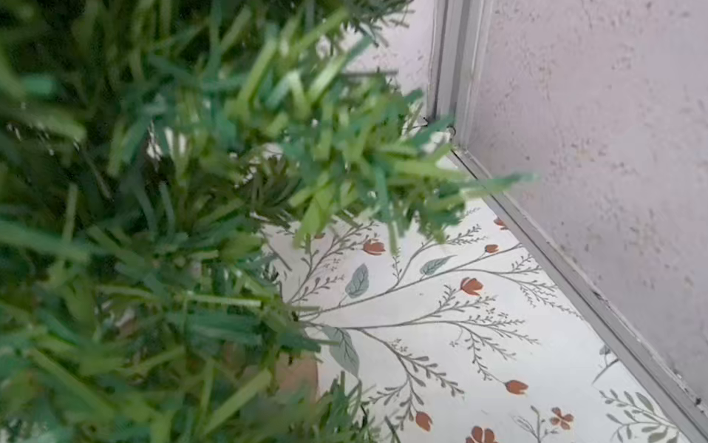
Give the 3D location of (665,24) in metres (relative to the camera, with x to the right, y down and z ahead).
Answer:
(0.187, -0.110, 0.297)

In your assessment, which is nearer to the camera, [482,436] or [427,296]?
[482,436]

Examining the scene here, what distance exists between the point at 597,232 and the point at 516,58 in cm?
15.7

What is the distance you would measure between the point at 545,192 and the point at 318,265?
21.6 cm

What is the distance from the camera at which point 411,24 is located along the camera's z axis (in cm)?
50.8

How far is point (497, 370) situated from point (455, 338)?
0.099ft

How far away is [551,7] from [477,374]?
0.268m

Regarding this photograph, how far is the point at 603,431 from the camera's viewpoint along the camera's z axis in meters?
0.258

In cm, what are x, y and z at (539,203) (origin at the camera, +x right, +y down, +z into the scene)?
(16.7, -1.5, 44.3)

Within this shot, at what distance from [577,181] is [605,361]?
0.500 feet

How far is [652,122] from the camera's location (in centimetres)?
31.8

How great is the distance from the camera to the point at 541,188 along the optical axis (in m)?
0.437

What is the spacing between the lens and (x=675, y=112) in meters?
0.301

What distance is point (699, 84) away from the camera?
28.4cm

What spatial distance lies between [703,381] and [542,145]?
20.2cm

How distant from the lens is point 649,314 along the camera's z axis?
1.132ft

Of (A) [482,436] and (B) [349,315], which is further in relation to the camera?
(B) [349,315]

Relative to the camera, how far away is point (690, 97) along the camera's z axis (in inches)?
11.42

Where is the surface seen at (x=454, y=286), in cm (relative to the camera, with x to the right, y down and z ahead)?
(6.8, 4.1, 33.5)

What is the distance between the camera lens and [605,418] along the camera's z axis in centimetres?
26.4
